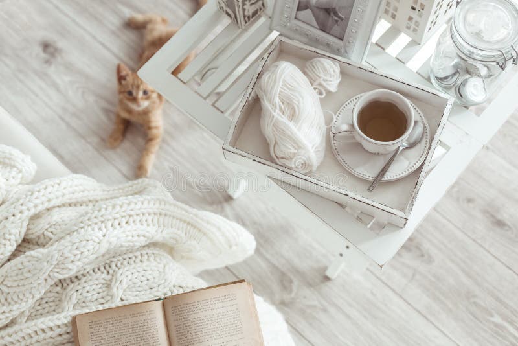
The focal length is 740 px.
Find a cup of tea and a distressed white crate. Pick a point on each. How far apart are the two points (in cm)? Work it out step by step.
Cup of tea: pixel (378, 122), depth ≈ 108.2 cm
Distressed white crate: pixel (329, 169), depth ≈ 108.6 cm
Offset in the image plane ≈ 9.9 cm
Depth offset = 108.6 - 108.2 = 0.4 cm
Distance = √(offset in the image plane² + depth offset²) = √(9.9² + 0.4²) = 9.9 cm
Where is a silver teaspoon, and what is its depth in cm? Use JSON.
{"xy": [405, 145], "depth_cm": 106.2}
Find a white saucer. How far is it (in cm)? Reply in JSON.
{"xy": [377, 161], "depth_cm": 107.0}
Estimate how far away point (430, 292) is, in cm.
140.7
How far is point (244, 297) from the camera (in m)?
1.051
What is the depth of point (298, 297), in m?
1.415
